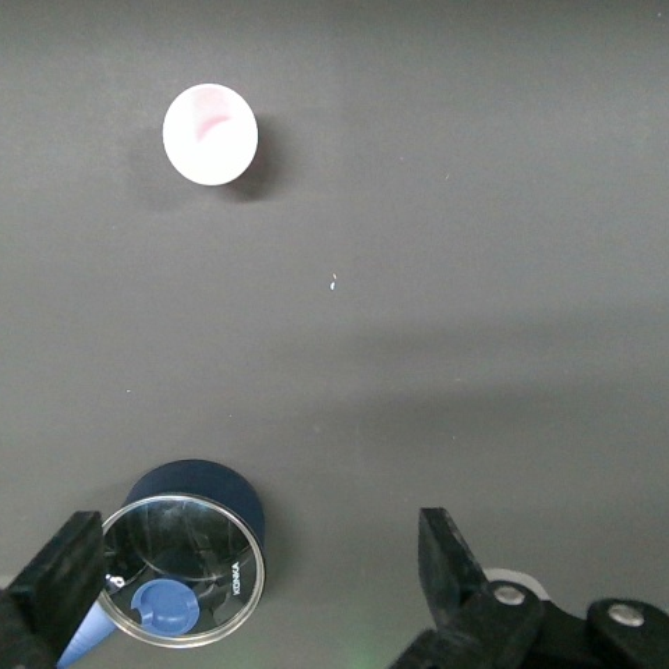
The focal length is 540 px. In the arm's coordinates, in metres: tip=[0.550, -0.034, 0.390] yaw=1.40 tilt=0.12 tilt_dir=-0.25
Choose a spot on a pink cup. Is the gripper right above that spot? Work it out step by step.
Pink cup: pixel (209, 133)
Going straight down, the gripper lands at: (290, 323)
Gap right in the image ~ -0.065 m
Gap up in the image ~ 0.177 m
Image right, in the arm's axes = (cos(yaw), sin(yaw)) = (cos(1.40), sin(1.40)) = (0.170, 0.985)
Image up, in the arm's axes = (-sin(yaw), cos(yaw)) = (-0.985, 0.170)
Move = gap right * image right + gap up * image up = -0.065 * (0.170, 0.985) + 0.177 * (-0.985, 0.170) = (-0.185, -0.034) m
New position = tip + move = (0.550, -0.034) + (-0.185, -0.034) = (0.365, -0.068) m
Length of the move = sqrt((-0.185)**2 + (-0.034)**2) = 0.188 m
Lined up (within 0.02 m)? 0.188 >= 0.02, so no
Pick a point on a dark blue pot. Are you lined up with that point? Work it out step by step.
Dark blue pot: pixel (204, 492)
Going straight down, the gripper lands at: (290, 323)
Gap right in the image ~ -0.088 m
Gap up in the image ~ -0.160 m
Image right, in the arm's axes = (cos(yaw), sin(yaw)) = (cos(1.40), sin(1.40)) = (0.170, 0.985)
Image up, in the arm's axes = (-sin(yaw), cos(yaw)) = (-0.985, 0.170)
Move = gap right * image right + gap up * image up = -0.088 * (0.170, 0.985) + (-0.160) * (-0.985, 0.170) = (0.143, -0.114) m
New position = tip + move = (0.550, -0.034) + (0.143, -0.114) = (0.693, -0.148) m
Length of the move = sqrt(0.143**2 + (-0.114)**2) = 0.183 m
Lined up (within 0.02 m)? 0.183 >= 0.02, so no
